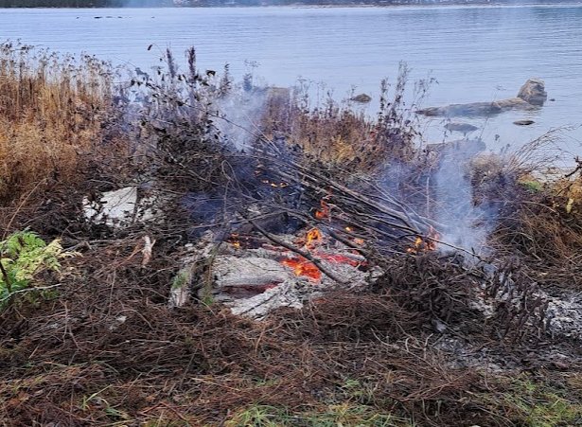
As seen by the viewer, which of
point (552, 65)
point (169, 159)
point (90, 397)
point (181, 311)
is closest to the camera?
point (90, 397)

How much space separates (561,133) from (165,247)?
8.28 m

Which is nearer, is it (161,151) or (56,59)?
(161,151)

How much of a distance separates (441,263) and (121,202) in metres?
3.13

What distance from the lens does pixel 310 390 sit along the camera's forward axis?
3.50 meters

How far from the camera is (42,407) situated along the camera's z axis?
3186mm

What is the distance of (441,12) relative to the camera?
40781mm

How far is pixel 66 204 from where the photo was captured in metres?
5.70

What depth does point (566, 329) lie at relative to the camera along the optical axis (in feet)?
14.5

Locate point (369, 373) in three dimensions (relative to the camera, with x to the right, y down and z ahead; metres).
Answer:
(0.47, 0.96, 3.69)

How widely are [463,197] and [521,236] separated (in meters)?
0.76

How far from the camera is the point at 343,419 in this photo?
3195mm

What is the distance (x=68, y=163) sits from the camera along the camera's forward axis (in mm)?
7035

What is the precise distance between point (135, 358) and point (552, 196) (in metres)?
4.56

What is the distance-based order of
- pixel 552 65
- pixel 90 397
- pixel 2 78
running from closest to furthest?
pixel 90 397 < pixel 2 78 < pixel 552 65

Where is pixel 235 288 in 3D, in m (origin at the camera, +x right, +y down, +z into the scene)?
(-0.45, 0.60, 4.91)

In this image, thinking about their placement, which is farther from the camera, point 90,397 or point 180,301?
point 180,301

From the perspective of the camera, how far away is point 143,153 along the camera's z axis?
7.00m

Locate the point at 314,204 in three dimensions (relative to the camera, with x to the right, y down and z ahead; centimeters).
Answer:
(23, -9, 585)

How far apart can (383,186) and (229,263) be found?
2.23 m

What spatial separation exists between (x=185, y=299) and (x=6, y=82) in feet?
24.6

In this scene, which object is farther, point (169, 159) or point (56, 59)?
point (56, 59)

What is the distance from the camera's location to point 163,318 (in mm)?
4070
